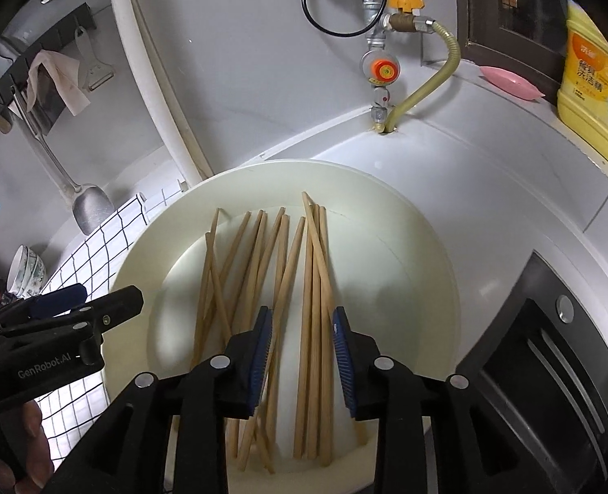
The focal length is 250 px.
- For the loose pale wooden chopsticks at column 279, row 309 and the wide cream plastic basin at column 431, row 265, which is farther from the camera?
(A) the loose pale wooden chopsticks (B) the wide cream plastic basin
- (A) the loose pale wooden chopsticks
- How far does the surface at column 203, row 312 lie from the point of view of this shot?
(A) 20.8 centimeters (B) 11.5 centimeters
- (A) 20.8 centimeters
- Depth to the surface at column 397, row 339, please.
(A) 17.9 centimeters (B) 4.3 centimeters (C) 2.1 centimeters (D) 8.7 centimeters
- (A) 17.9 centimeters
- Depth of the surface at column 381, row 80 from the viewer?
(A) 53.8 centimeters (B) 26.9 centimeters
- (B) 26.9 centimeters
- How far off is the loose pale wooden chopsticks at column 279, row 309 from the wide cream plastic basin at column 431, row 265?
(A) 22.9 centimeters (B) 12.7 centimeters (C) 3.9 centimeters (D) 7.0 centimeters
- (B) 12.7 centimeters
